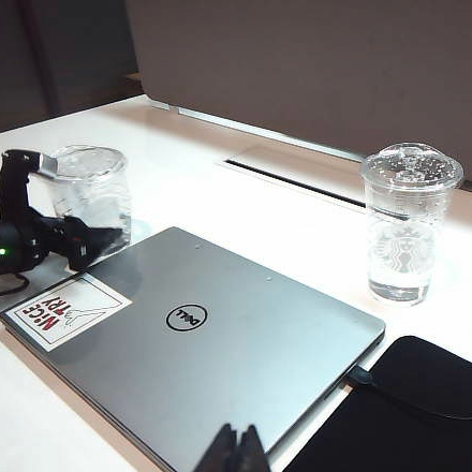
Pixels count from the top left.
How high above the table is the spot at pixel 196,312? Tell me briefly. Its height is 1.5 cm.
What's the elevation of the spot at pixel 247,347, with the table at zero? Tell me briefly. Its height is 1.6 cm.
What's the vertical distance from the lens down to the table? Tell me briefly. It's 32.9 cm up.
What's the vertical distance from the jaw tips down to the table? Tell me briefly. I'd estimate 24.7 cm.
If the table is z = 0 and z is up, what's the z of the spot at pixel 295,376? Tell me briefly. It's 1.6 cm up.
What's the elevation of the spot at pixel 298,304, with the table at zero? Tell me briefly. Its height is 1.7 cm.
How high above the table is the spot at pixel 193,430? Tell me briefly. Its height is 1.5 cm.
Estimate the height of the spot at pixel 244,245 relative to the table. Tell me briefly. Its height is 0.0 cm.
